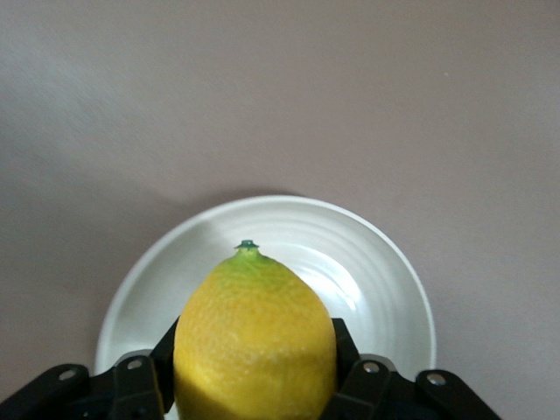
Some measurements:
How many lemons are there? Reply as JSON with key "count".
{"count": 1}
distance from camera to the lemon at (x=254, y=319)? Answer in inches.
Around 4.4 inches.
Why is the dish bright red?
The dish isn't red; it is white.
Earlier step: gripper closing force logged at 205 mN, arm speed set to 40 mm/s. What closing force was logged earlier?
205 mN
Please tell me the depth of the surface at (x=260, y=360) as seen from the camera. Answer in inches.
Around 4.2 inches.
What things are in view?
A yellow lemon, a white dish, and black gripper fingers are in view on a plain surface.
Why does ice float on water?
Ice floats because it is less dense than liquid water.
